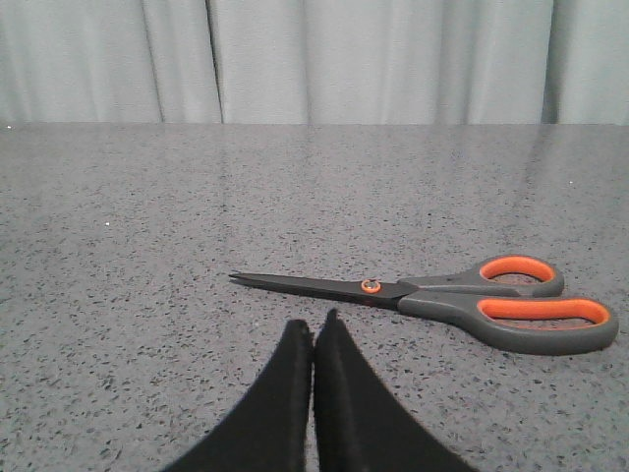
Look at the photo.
Query: How far from the camera would you say the spot at <314, 390> is?
Result: Approx. 10.1cm
Query: How far back from the lens is the spot at <105, 108>?
Result: Approx. 57.7cm
Query: 94cm: is the spot at <312, 165> farther than that from the camera? Write 1 for yes and 0 for no.
Result: 0
Query: Please tell me the depth of the spot at <200, 138> as seen from the camera.
Result: Approx. 53.2cm
Query: How far back from the lens is the spot at <593, 255>?
Result: Approx. 31.4cm
Query: which one closer to camera, the spot at <565, 380> or the spot at <188, 226>?
Result: The spot at <565, 380>
